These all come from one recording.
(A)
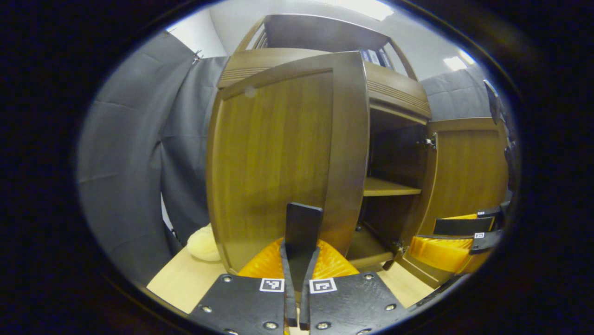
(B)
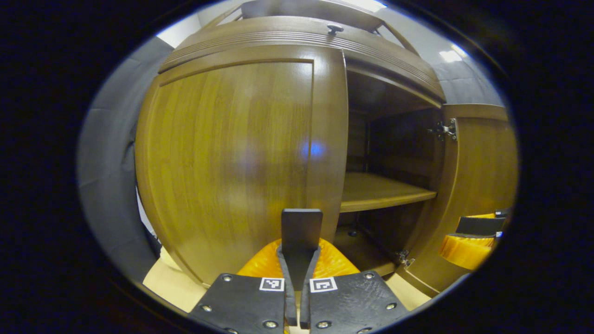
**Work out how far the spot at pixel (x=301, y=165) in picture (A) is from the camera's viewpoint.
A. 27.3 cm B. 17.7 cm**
B

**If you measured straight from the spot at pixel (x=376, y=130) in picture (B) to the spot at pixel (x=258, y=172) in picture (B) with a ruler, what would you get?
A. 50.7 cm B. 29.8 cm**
A

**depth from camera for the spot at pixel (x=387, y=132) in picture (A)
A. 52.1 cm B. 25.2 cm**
A

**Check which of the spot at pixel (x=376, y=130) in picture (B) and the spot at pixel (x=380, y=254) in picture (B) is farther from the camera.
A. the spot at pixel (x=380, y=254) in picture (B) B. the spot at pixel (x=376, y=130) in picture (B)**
B

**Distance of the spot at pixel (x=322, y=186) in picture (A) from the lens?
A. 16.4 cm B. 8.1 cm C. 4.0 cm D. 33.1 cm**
A

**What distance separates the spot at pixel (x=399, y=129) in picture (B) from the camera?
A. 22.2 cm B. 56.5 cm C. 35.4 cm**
C

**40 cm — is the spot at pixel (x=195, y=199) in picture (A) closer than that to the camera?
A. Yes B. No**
B

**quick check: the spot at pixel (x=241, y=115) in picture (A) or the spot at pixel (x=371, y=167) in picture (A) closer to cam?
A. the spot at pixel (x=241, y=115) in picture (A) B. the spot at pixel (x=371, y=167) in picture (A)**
A

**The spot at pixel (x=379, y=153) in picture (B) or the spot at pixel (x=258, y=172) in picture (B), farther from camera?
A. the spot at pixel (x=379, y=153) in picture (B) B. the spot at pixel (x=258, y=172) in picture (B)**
A

